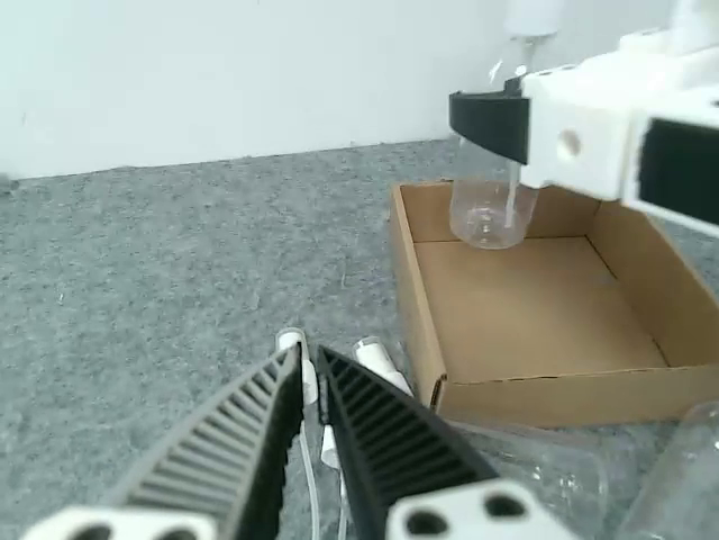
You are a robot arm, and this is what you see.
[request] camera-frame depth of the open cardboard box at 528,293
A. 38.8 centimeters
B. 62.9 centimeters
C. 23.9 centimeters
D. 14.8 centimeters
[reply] A.
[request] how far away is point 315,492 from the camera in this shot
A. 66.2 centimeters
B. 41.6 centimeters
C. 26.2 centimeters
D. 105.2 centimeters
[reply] C.
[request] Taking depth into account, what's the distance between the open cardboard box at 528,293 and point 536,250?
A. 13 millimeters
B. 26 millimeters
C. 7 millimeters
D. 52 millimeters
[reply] D.
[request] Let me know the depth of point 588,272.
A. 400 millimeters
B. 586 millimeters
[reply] A.
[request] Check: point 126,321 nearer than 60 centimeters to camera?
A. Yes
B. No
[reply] A.
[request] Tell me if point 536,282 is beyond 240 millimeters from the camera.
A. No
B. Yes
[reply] B.
